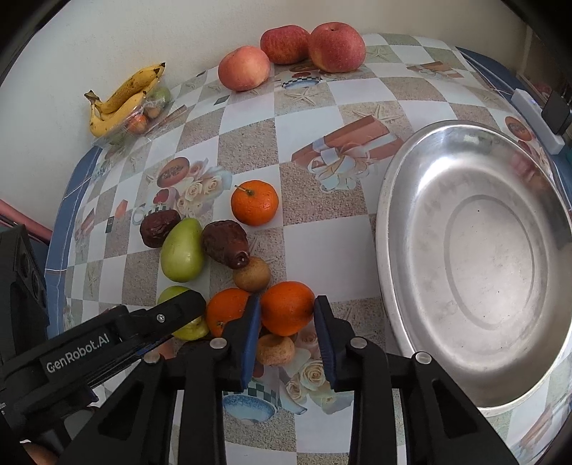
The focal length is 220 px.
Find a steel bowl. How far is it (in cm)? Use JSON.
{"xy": [473, 238], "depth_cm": 12.5}
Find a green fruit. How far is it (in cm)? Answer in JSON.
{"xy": [181, 252], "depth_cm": 15.1}
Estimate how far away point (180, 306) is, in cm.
12.1
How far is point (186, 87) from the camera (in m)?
0.316
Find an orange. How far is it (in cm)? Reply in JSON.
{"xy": [286, 304], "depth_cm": 12.1}
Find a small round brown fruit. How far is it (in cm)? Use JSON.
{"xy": [253, 278], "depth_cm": 14.2}
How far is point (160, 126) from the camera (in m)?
0.281
